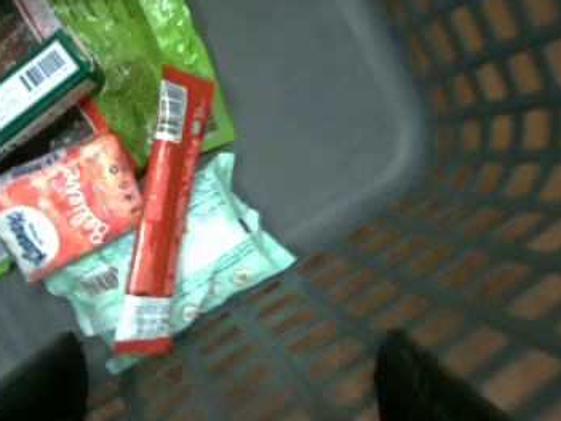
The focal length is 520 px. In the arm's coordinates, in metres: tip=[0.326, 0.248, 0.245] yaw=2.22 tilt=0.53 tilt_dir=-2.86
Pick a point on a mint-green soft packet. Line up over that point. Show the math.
Mint-green soft packet: at (224, 261)
Going straight down, the gripper lands at: (161, 249)
Error right in the image ≈ 0.036 m
Error up in the image ≈ -0.009 m
Image right, in the arm's axes = (cos(yaw), sin(yaw)) = (cos(2.22), sin(2.22)) = (-0.605, 0.797)
Image up, in the arm's axes = (-sin(yaw), cos(yaw)) = (-0.797, -0.605)
Move = error right * image right + error up * image up = 0.036 * (-0.605, 0.797) + (-0.009) * (-0.797, -0.605) = (-0.015, 0.034) m
New position = tip + move = (0.326, 0.248) + (-0.015, 0.034) = (0.311, 0.282) m
Distance to move = sqrt((-0.015)^2 + 0.034^2) = 0.037 m
Lined up to begin with (within 0.02 m)? 0.037 >= 0.02, so no
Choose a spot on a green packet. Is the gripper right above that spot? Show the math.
Green packet: at (138, 5)
Going straight down, the gripper lands at: (161, 249)
Error right in the image ≈ -0.014 m
Error up in the image ≈ 0.136 m
Image right, in the arm's axes = (cos(yaw), sin(yaw)) = (cos(2.22), sin(2.22)) = (-0.605, 0.797)
Image up, in the arm's axes = (-sin(yaw), cos(yaw)) = (-0.797, -0.605)
Move = error right * image right + error up * image up = -0.014 * (-0.605, 0.797) + 0.136 * (-0.797, -0.605) = (-0.100, -0.093) m
New position = tip + move = (0.326, 0.248) + (-0.100, -0.093) = (0.226, 0.155) m
Distance to move = sqrt((-0.100)^2 + (-0.093)^2) = 0.137 m
Lined up (within 0.02 m)? 0.137 >= 0.02, so no
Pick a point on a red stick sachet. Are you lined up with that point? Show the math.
Red stick sachet: at (157, 213)
Going straight down, the gripper lands at: (161, 249)
Error right in the image ≈ -0.002 m
Error up in the image ≈ 0.018 m
Image right, in the arm's axes = (cos(yaw), sin(yaw)) = (cos(2.22), sin(2.22)) = (-0.605, 0.797)
Image up, in the arm's axes = (-sin(yaw), cos(yaw)) = (-0.797, -0.605)
Move = error right * image right + error up * image up = -0.002 * (-0.605, 0.797) + 0.018 * (-0.797, -0.605) = (-0.013, -0.012) m
New position = tip + move = (0.326, 0.248) + (-0.013, -0.012) = (0.313, 0.236) m
Distance to move = sqrt((-0.013)^2 + (-0.012)^2) = 0.018 m
Lined up (within 0.02 m)? 0.018 < 0.02, so yes
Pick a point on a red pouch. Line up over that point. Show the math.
Red pouch: at (66, 205)
Going straight down, the gripper lands at: (161, 249)
Error right in the image ≈ -0.048 m
Error up in the image ≈ 0.023 m
Image right, in the arm's axes = (cos(yaw), sin(yaw)) = (cos(2.22), sin(2.22)) = (-0.605, 0.797)
Image up, in the arm's axes = (-sin(yaw), cos(yaw)) = (-0.797, -0.605)
Move = error right * image right + error up * image up = -0.048 * (-0.605, 0.797) + 0.023 * (-0.797, -0.605) = (0.011, -0.052) m
New position = tip + move = (0.326, 0.248) + (0.011, -0.052) = (0.337, 0.196) m
Distance to move = sqrt(0.011^2 + (-0.052)^2) = 0.053 m
Lined up to begin with (within 0.02 m)? 0.053 >= 0.02, so no
